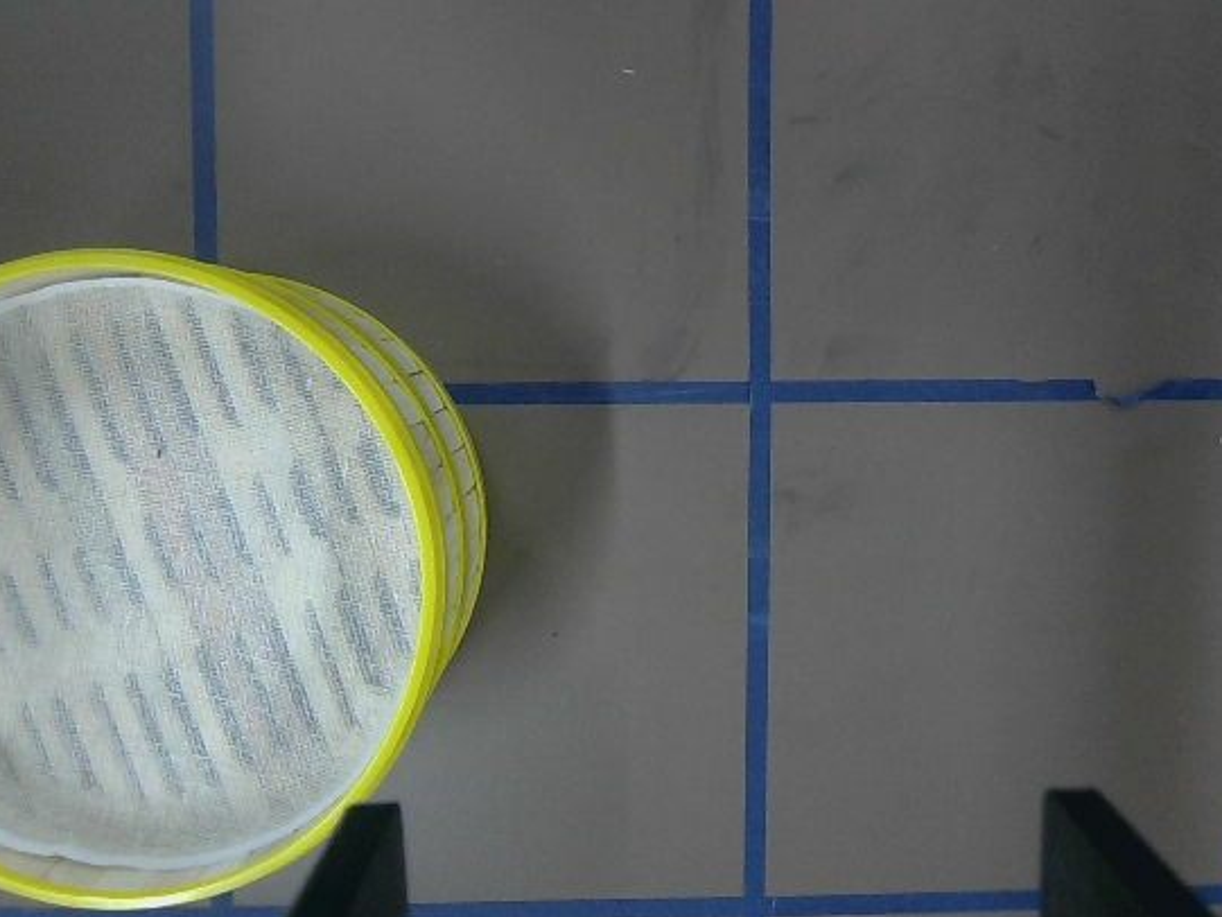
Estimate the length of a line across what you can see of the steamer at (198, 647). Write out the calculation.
Physical size ≈ 21.2 cm
Edge pixels: (198, 263), (198, 897)
Size in pixels = 897 − 263 = 634 px
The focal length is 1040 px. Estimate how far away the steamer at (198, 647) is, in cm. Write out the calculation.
Distance = focal length × physical size / size in pixels = 1040 × 21.2 / 634 = 34.8 cm
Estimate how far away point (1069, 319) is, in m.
0.470
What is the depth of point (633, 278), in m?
0.463
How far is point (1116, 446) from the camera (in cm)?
47.5
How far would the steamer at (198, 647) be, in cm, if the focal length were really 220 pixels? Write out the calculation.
Distance = focal length × physical size / size in pixels = 220 × 21.2 / 634 = 7.4 cm
